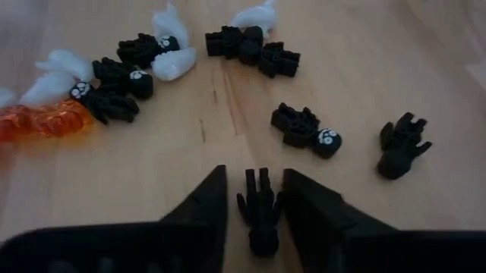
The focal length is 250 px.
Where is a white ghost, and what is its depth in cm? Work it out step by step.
Location: (64, 61)
Opposite edges: (48, 57), (93, 71)
Apparent size = sqrt((93 - 48)^2 + (71 - 57)^2) = 47 px
True size ≈ 2.3 cm
Distance = focal length * true size / apparent size = 250 * 2.3 / 47 = 12.2 cm
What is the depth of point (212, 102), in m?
0.13
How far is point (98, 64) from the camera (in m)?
0.13
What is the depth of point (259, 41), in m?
0.14
